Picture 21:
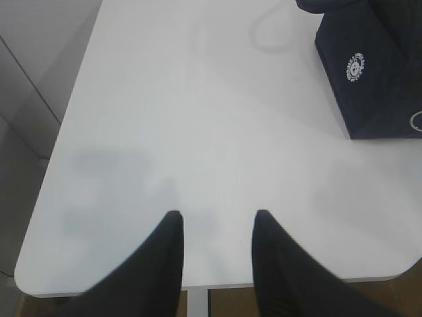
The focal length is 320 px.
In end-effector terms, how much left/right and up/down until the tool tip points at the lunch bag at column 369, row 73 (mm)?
Right: 179 millimetres and up: 20 millimetres.
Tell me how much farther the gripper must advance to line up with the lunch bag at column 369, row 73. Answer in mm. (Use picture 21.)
287 millimetres.
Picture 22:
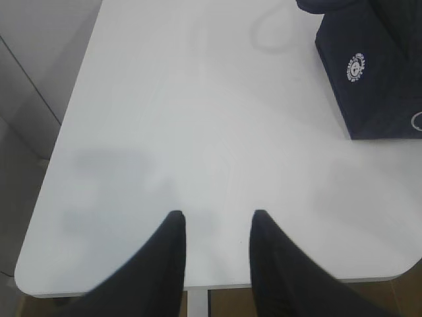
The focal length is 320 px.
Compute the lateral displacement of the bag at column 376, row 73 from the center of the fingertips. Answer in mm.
Right: 181 millimetres.
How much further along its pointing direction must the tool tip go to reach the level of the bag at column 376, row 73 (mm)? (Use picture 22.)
275 millimetres.
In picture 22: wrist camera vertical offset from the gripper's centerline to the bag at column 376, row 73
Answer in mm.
Up: 22 millimetres.
